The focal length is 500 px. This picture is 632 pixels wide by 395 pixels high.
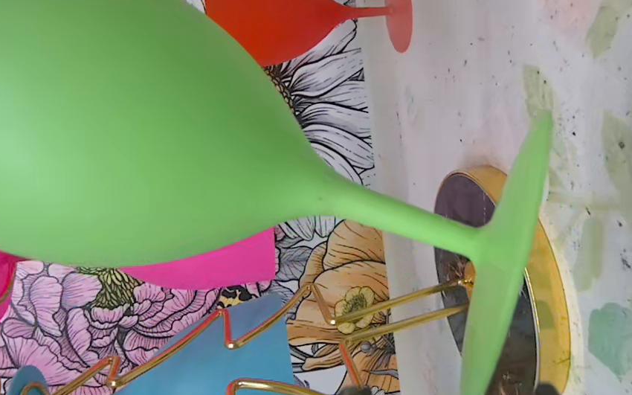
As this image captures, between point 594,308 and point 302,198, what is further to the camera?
point 594,308

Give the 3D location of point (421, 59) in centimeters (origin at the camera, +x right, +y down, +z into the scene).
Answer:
(9.3, -11.3, 42.4)

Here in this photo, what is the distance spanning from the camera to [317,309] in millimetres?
723

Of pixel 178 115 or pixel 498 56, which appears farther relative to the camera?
pixel 498 56

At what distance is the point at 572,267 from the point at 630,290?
43 mm

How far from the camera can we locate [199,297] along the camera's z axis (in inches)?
27.46

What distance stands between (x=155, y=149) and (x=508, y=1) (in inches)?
8.62

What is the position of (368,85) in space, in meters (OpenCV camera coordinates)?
(0.067, -0.130, 0.618)

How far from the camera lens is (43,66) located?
0.130 metres

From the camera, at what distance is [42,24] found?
0.429 feet

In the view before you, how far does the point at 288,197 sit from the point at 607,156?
15.4 cm

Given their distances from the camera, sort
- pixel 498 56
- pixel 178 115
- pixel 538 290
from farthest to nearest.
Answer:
1. pixel 498 56
2. pixel 538 290
3. pixel 178 115

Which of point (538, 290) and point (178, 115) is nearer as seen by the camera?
point (178, 115)

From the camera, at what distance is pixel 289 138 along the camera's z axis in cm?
14.6

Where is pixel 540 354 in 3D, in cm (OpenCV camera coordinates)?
(12.3, 8.1, 26.6)

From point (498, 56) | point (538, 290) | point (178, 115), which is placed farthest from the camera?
point (498, 56)

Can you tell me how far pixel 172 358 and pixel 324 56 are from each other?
15.42 inches

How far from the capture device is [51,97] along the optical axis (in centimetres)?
13.0

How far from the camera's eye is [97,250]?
0.486 ft

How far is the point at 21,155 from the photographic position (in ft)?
0.436

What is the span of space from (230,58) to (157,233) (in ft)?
0.151

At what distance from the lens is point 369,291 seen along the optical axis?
2.394 feet
